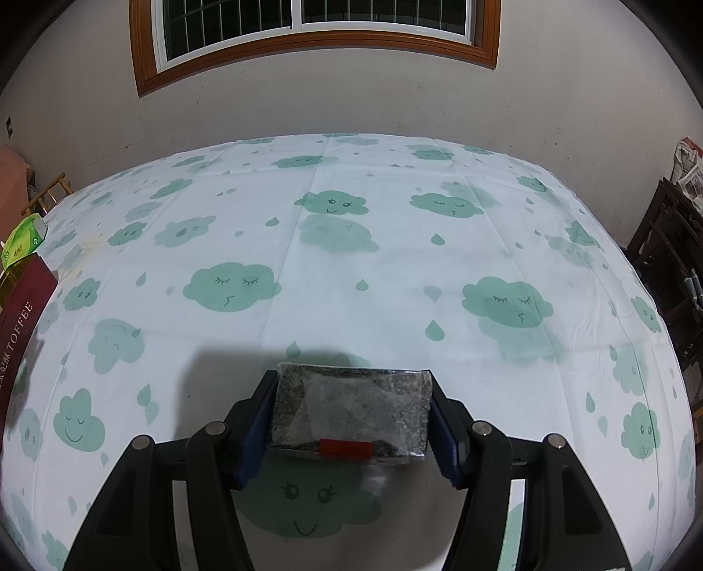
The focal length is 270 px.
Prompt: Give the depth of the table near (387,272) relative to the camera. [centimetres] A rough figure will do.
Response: 17 centimetres

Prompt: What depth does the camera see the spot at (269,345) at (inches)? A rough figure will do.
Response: 5 inches

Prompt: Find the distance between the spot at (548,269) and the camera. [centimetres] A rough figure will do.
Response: 18 centimetres

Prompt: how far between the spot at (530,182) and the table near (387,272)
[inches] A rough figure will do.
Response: 12 inches

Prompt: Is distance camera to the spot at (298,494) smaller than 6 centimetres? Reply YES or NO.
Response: NO

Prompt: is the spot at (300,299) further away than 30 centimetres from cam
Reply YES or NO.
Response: NO

